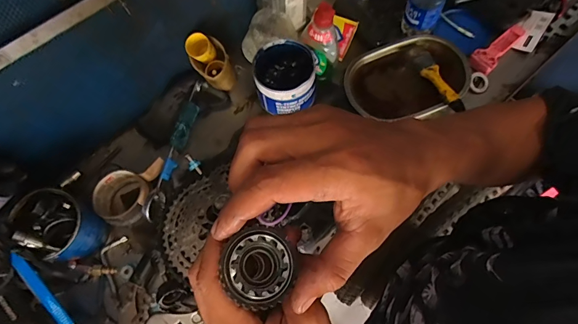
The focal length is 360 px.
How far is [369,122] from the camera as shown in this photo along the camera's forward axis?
0.793ft

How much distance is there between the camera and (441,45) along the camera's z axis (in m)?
0.665

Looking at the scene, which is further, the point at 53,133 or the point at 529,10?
the point at 529,10

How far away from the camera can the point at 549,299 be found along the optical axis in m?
0.228

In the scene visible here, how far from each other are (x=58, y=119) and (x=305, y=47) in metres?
0.397

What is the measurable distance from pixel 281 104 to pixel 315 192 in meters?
0.413

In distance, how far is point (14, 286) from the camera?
1.760ft

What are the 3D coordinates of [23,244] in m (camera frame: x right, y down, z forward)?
(-0.366, 0.114, 0.501)

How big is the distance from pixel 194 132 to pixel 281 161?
48.3 cm

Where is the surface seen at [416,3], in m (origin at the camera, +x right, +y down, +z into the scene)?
(0.224, -0.278, 0.631)

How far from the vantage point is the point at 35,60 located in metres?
0.445

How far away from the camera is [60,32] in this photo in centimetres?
43.3

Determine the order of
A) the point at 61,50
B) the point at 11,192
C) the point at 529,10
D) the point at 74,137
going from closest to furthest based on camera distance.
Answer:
1. the point at 61,50
2. the point at 11,192
3. the point at 74,137
4. the point at 529,10

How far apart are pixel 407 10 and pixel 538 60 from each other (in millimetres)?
267

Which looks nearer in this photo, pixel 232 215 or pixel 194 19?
pixel 232 215

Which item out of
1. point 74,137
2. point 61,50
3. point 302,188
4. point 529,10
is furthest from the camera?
point 529,10

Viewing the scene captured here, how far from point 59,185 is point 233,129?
11.86 inches

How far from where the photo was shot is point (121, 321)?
54.3 centimetres

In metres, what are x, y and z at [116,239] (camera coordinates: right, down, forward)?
(-0.281, 0.126, 0.592)

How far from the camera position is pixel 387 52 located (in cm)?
67.4

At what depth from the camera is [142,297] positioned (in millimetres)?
555

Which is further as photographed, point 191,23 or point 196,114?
point 196,114

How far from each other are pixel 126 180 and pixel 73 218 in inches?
4.20
